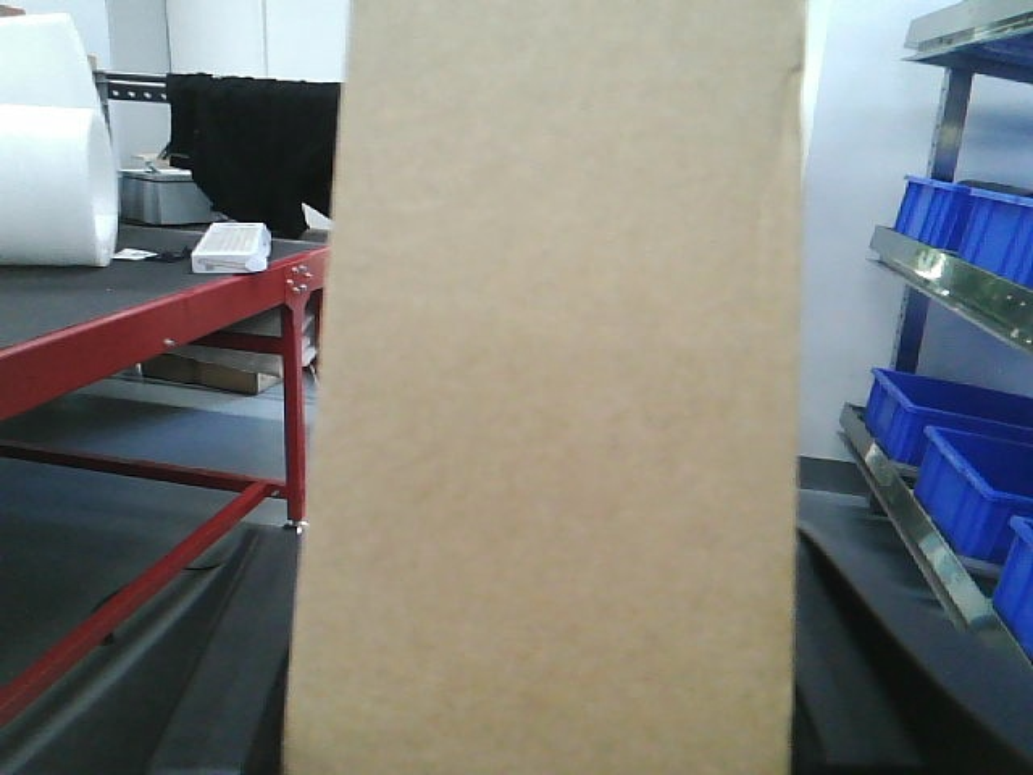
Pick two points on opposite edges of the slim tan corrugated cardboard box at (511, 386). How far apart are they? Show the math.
True size ≈ 4.7 cm
Endpoints: (319, 382), (798, 392)
Size in the image = √((798 - 319)² + (392 - 382)²) = 479 px
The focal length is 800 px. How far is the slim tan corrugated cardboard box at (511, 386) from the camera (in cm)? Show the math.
Distance from the camera = focal length × true size / size in the image = 800 × 4.7 / 479 = 7.8 cm
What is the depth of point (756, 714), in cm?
7.5
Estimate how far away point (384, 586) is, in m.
0.077
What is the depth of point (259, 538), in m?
0.095
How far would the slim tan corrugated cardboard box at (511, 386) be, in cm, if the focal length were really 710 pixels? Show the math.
Distance from the camera = focal length × true size / size in the image = 710 × 4.7 / 479 = 7.0 cm
